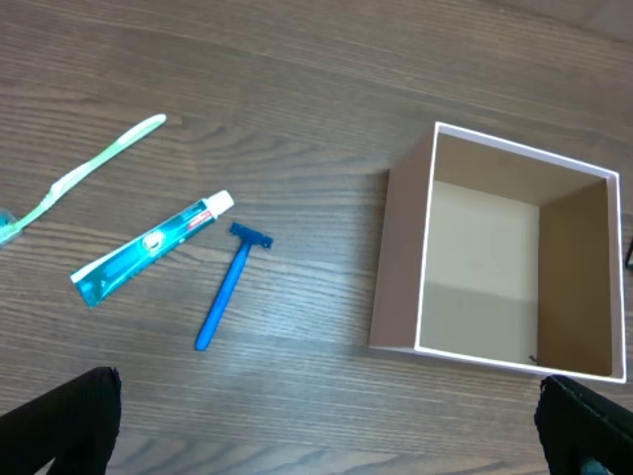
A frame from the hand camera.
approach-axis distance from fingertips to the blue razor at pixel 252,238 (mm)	278
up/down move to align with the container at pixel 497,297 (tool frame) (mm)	down by 179
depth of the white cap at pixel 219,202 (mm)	380
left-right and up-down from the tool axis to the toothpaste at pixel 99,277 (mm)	left by 191 / down by 112
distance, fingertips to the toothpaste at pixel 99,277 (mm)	320
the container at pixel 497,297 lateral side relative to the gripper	right
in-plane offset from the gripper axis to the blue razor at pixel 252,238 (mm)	left by 71 / down by 98
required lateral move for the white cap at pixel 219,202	left
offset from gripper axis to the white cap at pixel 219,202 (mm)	left by 99 / down by 66
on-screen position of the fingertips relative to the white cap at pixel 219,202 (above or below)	below
